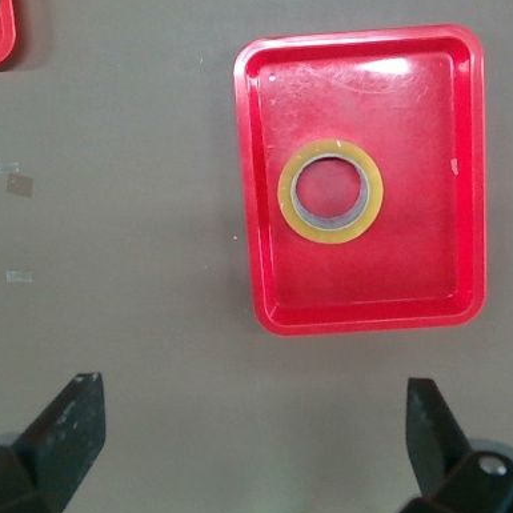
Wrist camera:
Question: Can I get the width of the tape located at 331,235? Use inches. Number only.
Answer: 4.3

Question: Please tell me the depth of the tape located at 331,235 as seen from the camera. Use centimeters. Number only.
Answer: 54.9

